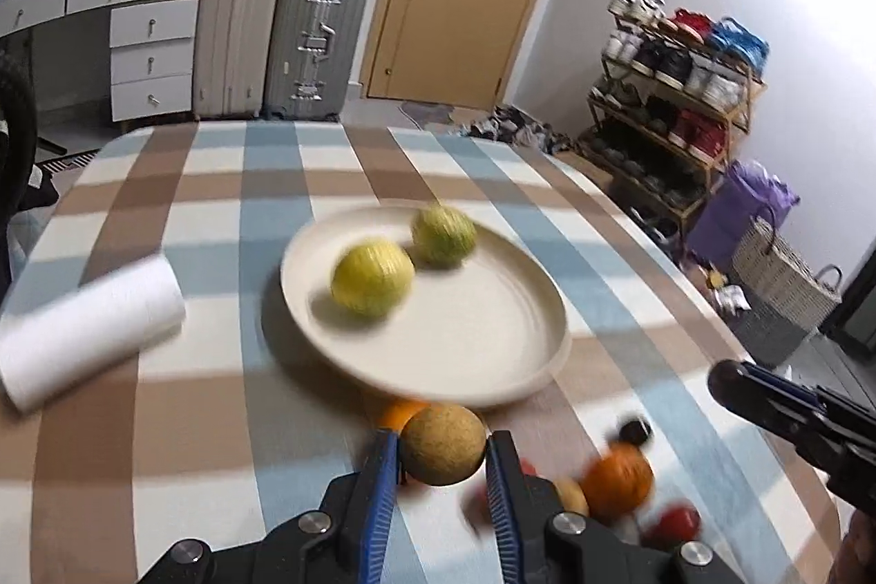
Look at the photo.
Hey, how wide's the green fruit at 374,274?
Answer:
About 4.5cm.
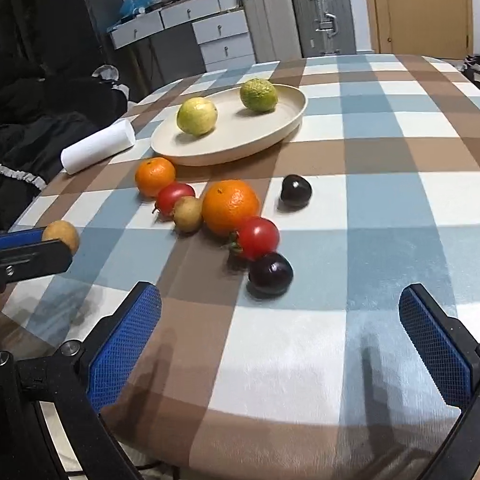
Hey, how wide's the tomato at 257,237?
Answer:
About 2.7cm.
